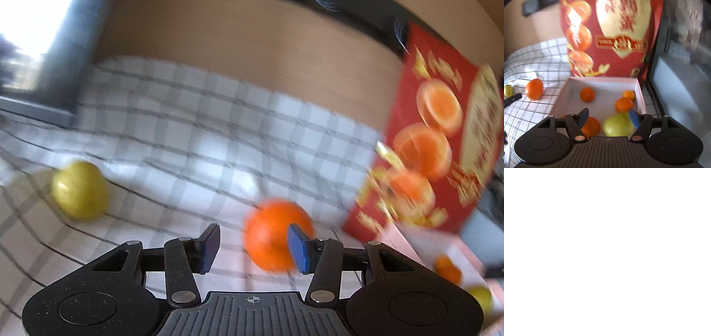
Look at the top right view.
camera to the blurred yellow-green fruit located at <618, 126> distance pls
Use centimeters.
approximately 16.7 cm
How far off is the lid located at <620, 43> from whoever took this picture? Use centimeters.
approximately 19.8 cm
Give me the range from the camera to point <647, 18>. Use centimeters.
approximately 15.5 cm
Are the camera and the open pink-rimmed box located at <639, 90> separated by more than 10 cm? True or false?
true
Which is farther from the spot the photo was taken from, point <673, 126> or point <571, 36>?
point <571, 36>
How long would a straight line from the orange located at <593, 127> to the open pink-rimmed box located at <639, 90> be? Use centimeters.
approximately 13.4 cm
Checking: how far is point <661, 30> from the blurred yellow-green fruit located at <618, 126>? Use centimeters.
approximately 26.7 cm
